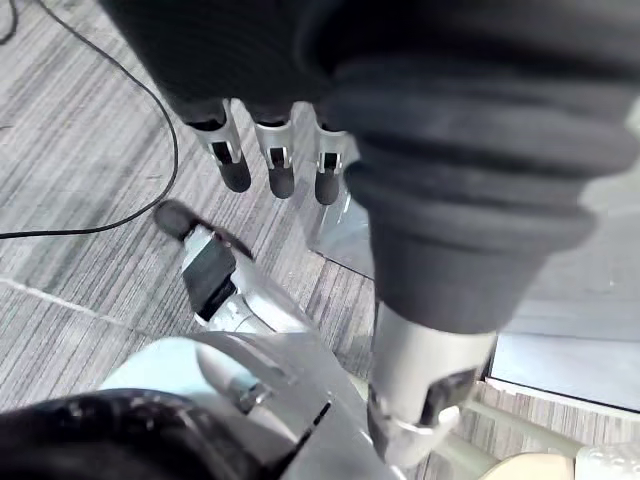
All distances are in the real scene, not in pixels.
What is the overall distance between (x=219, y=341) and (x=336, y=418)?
0.200 feet

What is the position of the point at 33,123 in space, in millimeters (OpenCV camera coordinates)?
(-500, -215, 515)

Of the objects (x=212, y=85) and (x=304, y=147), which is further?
(x=304, y=147)

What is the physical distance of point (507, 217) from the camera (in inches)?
2.03

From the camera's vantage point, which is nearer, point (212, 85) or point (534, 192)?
point (534, 192)

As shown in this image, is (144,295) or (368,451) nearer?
(368,451)

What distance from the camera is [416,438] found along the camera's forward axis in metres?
0.09

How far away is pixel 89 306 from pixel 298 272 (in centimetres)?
36.8

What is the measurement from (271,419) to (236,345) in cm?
3.5

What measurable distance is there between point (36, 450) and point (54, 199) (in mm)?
614

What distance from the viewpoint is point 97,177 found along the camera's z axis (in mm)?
539

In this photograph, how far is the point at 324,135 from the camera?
0.429 feet

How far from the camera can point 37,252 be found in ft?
1.63

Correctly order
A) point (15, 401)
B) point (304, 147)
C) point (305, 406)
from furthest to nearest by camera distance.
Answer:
point (304, 147), point (15, 401), point (305, 406)

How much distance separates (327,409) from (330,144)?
0.12m

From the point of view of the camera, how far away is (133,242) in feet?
1.79

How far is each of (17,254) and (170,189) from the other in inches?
9.92

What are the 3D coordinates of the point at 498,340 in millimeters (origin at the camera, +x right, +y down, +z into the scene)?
(444, 235, 786)

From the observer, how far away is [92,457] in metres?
0.07

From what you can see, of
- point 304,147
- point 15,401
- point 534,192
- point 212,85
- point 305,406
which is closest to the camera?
point 534,192

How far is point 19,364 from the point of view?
18.45 inches

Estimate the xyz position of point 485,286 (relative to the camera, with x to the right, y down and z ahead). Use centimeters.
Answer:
(3.1, 0.7, 5.9)

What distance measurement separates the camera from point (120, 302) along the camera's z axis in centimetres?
52.9
